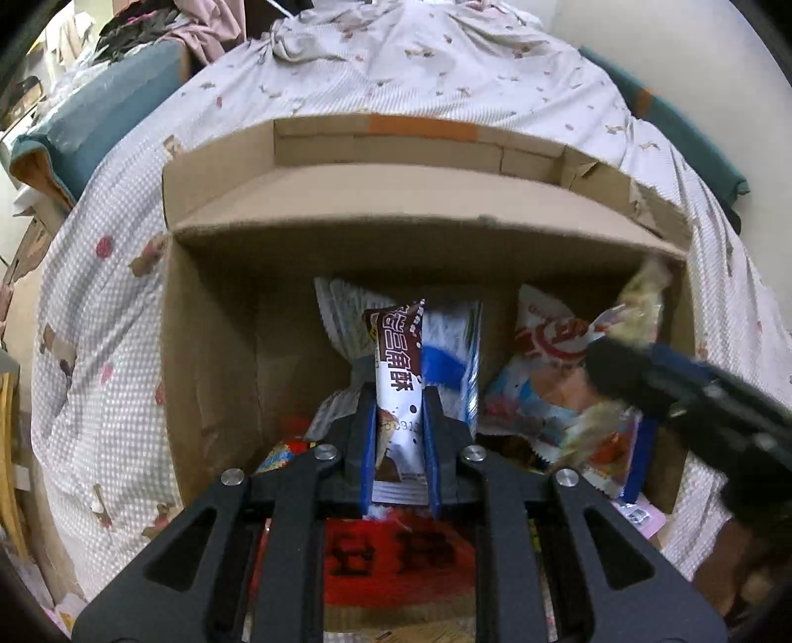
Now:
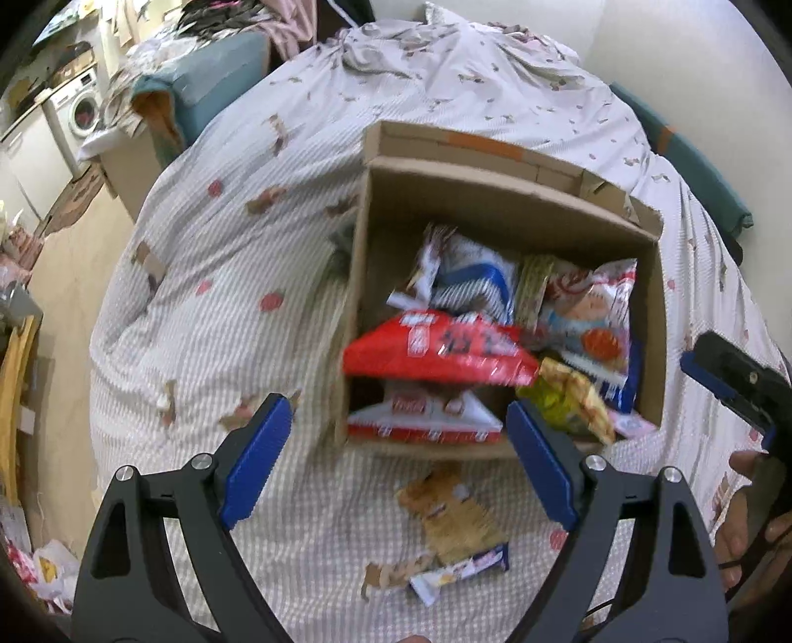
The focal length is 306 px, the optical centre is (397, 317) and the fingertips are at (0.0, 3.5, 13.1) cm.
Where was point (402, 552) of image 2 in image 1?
out of view
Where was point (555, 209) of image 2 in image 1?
[521, 234]
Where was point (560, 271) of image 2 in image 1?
[541, 311]
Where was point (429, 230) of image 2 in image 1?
[321, 293]
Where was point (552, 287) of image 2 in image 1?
[529, 338]
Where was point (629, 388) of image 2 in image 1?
[636, 472]
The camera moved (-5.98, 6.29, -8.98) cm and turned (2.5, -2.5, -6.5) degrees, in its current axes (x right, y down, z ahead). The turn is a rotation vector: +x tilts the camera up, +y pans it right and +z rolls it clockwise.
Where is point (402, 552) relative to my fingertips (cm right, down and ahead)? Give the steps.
In image 1: out of view, so can't triangulate
Depth ≈ 18.6 cm
Right of the camera ≈ 0.4 cm
Down from the camera ≈ 18.3 cm
From the fingertips = (right, down, depth) - fingertips = (0.4, 18.3, 18.6) - (0.0, 3.5, 13.1) = (0.4, 14.8, 5.5) cm
Between the fingers? no
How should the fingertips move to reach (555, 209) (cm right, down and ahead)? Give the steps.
In image 1: (521, 234)
Lens distortion: too large to triangulate
Depth ≈ 20.8 cm
Right of the camera ≈ 12.5 cm
Down from the camera ≈ -8.6 cm
From the fingertips = (right, down, depth) - fingertips = (12.5, -8.6, 20.8) - (0.0, 3.5, 13.1) = (12.5, -12.1, 7.7) cm
Between the fingers? no
